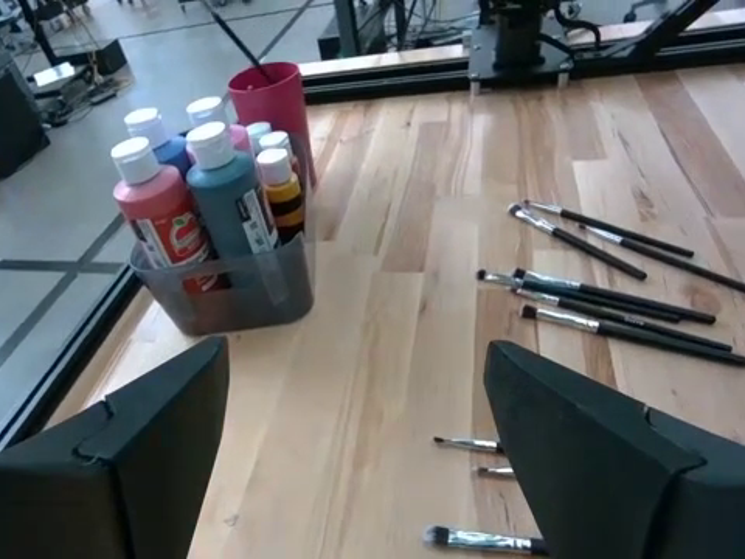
Input: Panning a tight window horizontally from the white cap seen at (132, 156) toward the dark handle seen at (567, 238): is that a pan to the right or left?
Output: right
Input: Scanning the image like a line of English text, which would you come to first, the white cap seen at (132, 156) or the dark handle?
Output: the white cap
